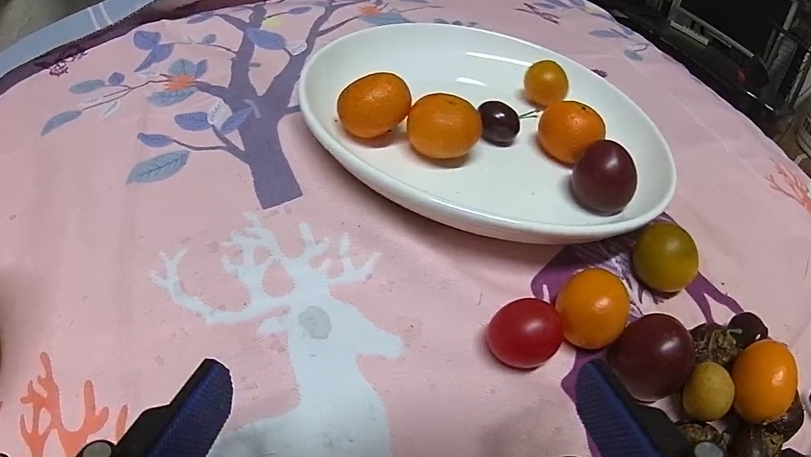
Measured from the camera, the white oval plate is 23.4 cm away.
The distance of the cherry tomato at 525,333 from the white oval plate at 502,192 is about 9.9 cm.
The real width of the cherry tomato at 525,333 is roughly 3.1 cm.
